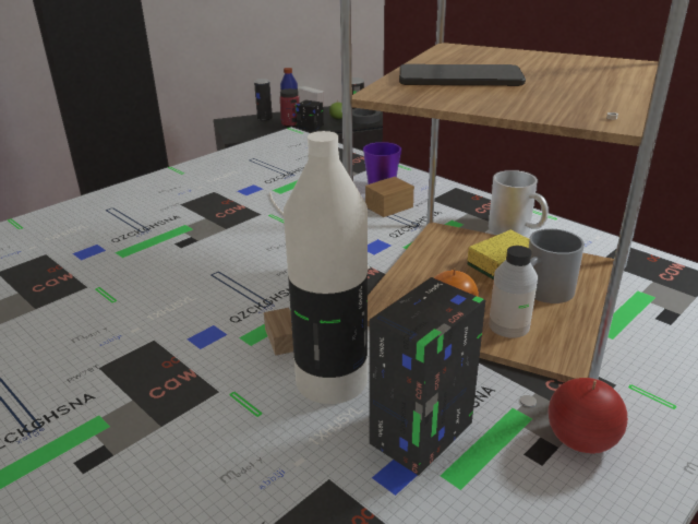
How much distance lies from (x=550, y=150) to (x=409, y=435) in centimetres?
106.2

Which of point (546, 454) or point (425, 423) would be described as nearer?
point (425, 423)

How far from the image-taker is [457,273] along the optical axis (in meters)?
0.867

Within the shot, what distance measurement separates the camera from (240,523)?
0.619 meters

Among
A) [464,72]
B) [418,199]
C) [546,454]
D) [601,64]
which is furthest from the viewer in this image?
[418,199]

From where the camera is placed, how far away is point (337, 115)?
2.220 m

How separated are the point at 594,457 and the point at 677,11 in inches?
17.33

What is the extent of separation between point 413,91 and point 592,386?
1.260 ft

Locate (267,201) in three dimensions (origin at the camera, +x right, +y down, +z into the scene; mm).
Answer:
(-156, -116, 1238)

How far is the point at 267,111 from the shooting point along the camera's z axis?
2235 mm

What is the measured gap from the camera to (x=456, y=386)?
66.0 centimetres

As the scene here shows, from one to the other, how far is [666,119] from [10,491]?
129.5 cm

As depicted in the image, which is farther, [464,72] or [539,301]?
[539,301]

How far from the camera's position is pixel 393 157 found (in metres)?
1.213

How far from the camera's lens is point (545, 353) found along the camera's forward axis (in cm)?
81.8

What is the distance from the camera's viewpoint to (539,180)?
1575 mm

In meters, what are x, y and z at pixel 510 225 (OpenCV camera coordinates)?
(0.273, -0.062, 1.089)
